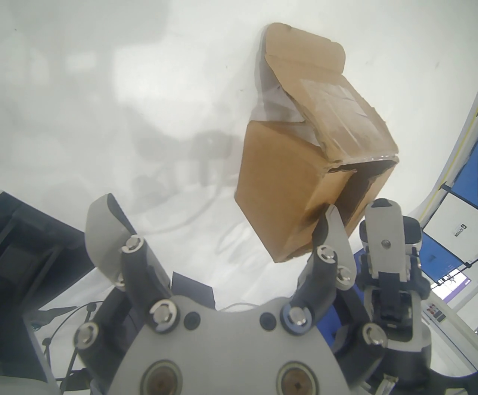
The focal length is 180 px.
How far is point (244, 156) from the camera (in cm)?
15.6
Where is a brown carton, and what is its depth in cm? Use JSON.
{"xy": [339, 158], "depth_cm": 8.6}
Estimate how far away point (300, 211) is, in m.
0.111
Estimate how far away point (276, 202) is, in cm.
12.9
